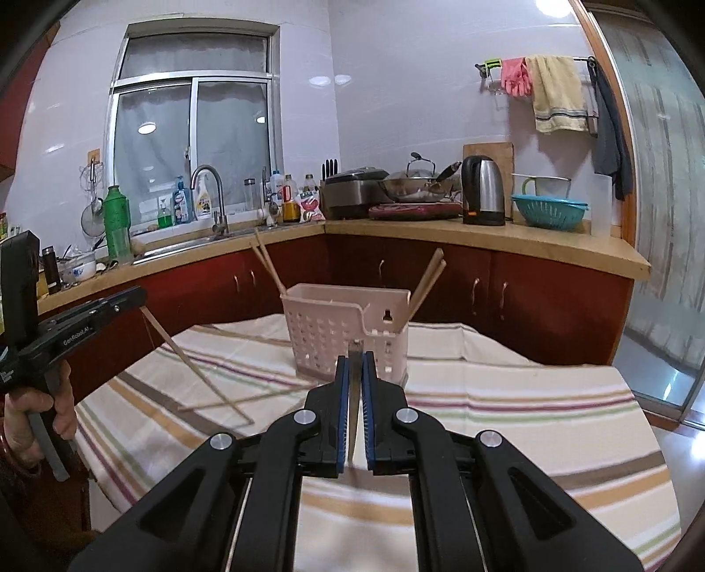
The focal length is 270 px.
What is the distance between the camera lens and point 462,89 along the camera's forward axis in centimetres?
93.3

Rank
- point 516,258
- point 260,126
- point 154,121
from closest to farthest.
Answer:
point 516,258 → point 154,121 → point 260,126

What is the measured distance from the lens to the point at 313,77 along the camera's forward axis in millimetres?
1410

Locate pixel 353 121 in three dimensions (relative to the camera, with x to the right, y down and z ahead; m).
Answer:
(-0.009, -1.164, 1.528)

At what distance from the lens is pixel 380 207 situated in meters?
1.03

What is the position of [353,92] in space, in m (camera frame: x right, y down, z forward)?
(-0.006, -1.364, 1.431)

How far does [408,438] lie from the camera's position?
0.07 m

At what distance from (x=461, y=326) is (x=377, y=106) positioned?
56.85 inches

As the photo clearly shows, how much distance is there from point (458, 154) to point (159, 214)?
1.53 meters

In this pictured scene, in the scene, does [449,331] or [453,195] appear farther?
[453,195]

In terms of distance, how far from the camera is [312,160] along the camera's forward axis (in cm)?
159.2

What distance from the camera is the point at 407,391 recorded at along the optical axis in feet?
1.25

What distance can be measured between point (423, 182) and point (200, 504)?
1.04 meters

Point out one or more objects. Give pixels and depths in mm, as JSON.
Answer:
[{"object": "striped tablecloth", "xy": [507, 396], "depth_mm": 334}, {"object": "pink perforated utensil basket", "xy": [344, 330], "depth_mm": 360}]

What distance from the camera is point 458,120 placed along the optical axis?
40.36 inches

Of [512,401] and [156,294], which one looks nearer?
[512,401]

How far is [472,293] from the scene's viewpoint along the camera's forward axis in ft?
2.20

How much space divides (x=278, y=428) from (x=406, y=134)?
1.55 metres
